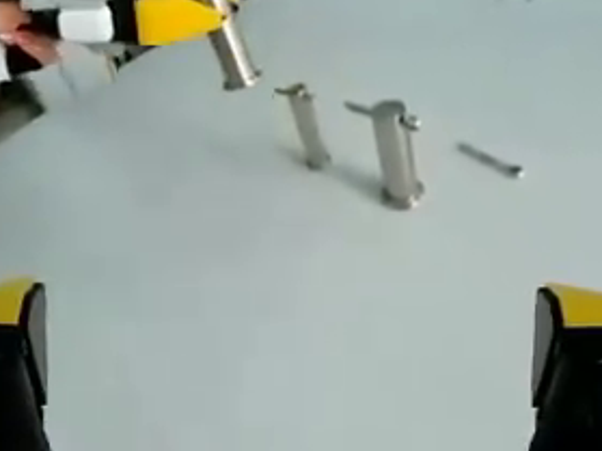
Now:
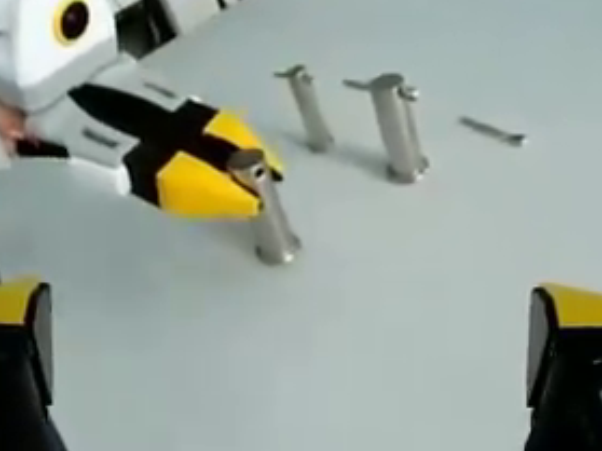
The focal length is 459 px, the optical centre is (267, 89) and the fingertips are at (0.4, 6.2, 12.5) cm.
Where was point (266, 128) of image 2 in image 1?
[262, 142]
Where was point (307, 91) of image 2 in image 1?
[307, 109]
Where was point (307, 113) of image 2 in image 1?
[305, 130]
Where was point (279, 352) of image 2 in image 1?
[271, 366]
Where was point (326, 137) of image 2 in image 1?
[323, 155]
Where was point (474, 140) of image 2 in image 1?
[470, 168]
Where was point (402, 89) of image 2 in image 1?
[404, 118]
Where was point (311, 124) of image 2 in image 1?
[309, 141]
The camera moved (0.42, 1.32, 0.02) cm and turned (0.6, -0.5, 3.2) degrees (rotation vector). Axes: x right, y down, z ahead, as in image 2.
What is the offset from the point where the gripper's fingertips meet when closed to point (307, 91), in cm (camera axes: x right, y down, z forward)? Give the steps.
Match in image 1: (307, 109)
Lens distortion: small
Corrected for the turn = (307, 109) rotated by (-0.6, 0.5, -3.2) degrees = (312, 111)
Disparity in y = 111 - 91 = 20 px
Pixels from centre = 111 - 89 = 22 px
Depth = (focal length * move down - pixels from centre * move ahead) / disparity = (459 * 1.32 - 22 * 0.02) / 20 = (605.88 - 0.44) / 20 = 605.44 / 20 = 30.3 cm
Right of the camera = (x - centre x) * depth / focal length = (307 - 267) * 30.3 / 459 = 2.6 cm
Down from the camera = (y - centre y) * depth / focal length = (91 - 89) * 30.3 / 459 = 0.1 cm
From the fingertips = (right, down, depth) - fingertips = (2.6, 0.1, 30.3) - (0.4, 6.2, 12.5) = (2.2, -6.1, 17.8) cm
Would the fingertips close on that exact spot? no
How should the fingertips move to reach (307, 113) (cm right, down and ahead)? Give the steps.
Match in image 1: (305, 130)
Lens distortion: small
Corrected for the turn = (305, 130) rotated by (-0.6, 0.5, -3.2) degrees = (311, 133)
Disparity in y = 133 - 113 = 20 px
Pixels from centre = 133 - 89 = 44 px
Depth = (focal length * move down - pixels from centre * move ahead) / disparity = (459 * 1.32 - 44 * 0.02) / 20 = (605.88 - 0.88) / 20 = 605 / 20 = 30.2 cm
Right of the camera = (x - centre x) * depth / focal length = (307 - 267) * 30.2 / 459 = 2.6 cm
Down from the camera = (y - centre y) * depth / focal length = (113 - 89) * 30.2 / 459 = 1.6 cm
From the fingertips = (right, down, depth) - fingertips = (2.6, 1.6, 30.2) - (0.4, 6.2, 12.5) = (2.2, -4.6, 17.7) cm
Would the fingertips close on that exact spot? no
